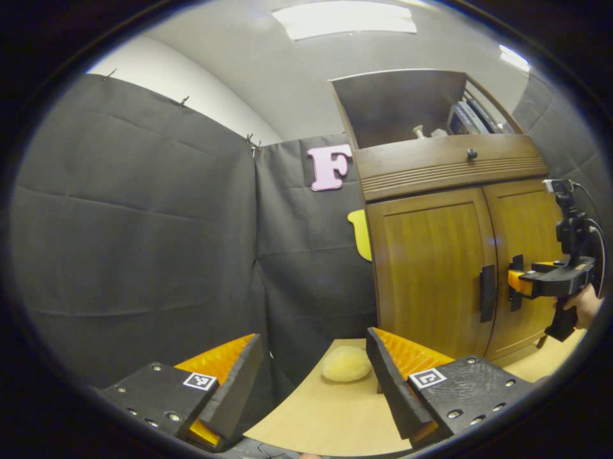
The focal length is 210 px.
From the camera, how far is pixel (x=230, y=229)? 1.092 m.
Looking at this photo, is pixel (x=248, y=285) or pixel (x=393, y=370) farther from where the picture was taken? The more distant is pixel (x=248, y=285).
Next: pixel (x=309, y=337) or pixel (x=175, y=339), which is closer to the camera? Closer: pixel (x=175, y=339)
